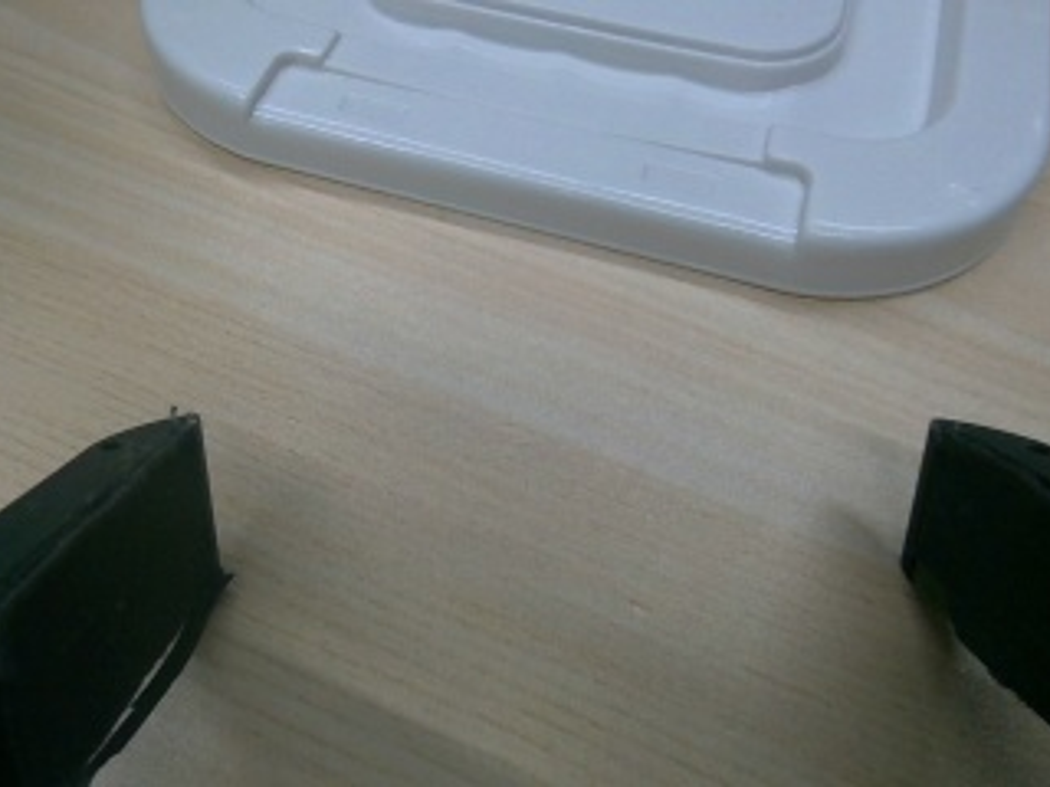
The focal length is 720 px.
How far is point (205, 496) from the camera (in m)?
0.078
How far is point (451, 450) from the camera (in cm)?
10.5
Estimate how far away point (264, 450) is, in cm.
10.5
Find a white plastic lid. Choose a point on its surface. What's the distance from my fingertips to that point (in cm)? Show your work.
Where the fingertips would meet: at (550, 434), depth: about 11.2 cm
White plastic lid: at (792, 145), depth: about 11.5 cm
Forward = object depth - fingertip depth = 11.5 - 11.2 = 0.3 cm
Right of the fingertips: about 3.9 cm
Down from the fingertips: about -4.7 cm
Total distance = sqrt(forward^2 + right^2 + down^2) = sqrt(0.3^2 + 3.9^2 + (-4.7)^2) = 6.1 cm
